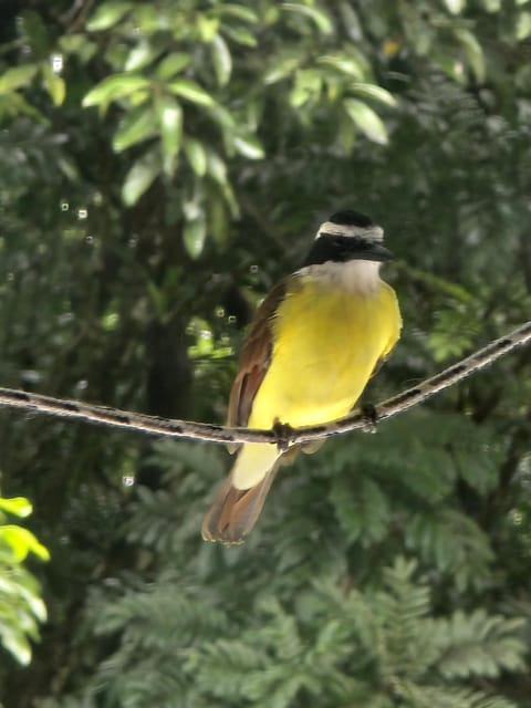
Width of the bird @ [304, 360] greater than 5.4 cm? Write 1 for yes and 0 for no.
1
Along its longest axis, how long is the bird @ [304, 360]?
22.0 cm.
